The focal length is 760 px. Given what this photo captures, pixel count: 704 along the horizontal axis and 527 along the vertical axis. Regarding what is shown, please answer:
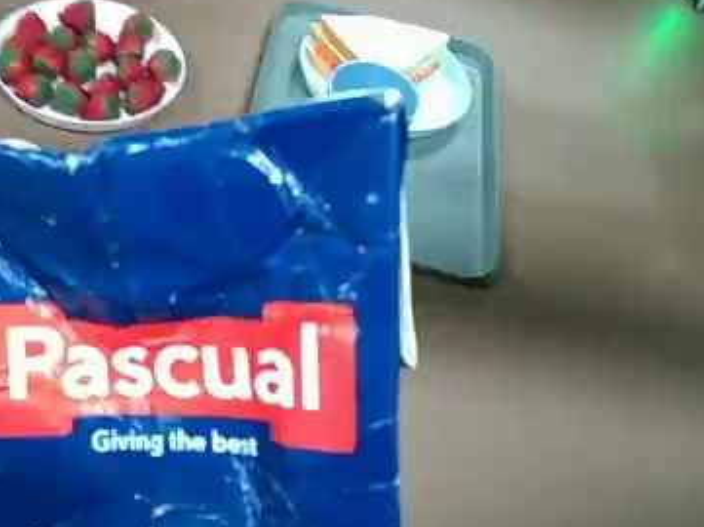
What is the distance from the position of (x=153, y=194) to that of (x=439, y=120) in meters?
0.716

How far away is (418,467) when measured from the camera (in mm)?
575

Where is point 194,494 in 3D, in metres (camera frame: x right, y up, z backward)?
(-0.021, -0.031, -0.097)

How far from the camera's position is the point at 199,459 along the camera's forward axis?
0.317 feet

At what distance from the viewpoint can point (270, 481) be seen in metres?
0.098

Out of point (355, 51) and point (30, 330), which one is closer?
point (30, 330)

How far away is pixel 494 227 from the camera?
736 mm

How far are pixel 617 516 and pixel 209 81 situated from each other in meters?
0.542

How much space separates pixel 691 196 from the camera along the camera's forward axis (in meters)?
0.873

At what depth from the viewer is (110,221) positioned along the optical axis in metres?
0.094

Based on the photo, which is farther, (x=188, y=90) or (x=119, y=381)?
(x=188, y=90)

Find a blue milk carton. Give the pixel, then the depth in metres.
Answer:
(184, 412), 0.096 metres

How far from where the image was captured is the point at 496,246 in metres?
0.716

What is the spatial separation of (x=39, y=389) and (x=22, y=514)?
0.018 m

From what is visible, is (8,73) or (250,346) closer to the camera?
(250,346)

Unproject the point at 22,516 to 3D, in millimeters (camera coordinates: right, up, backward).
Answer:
(-45, -34, -96)

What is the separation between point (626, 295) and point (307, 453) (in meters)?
0.704

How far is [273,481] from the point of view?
9.8 cm
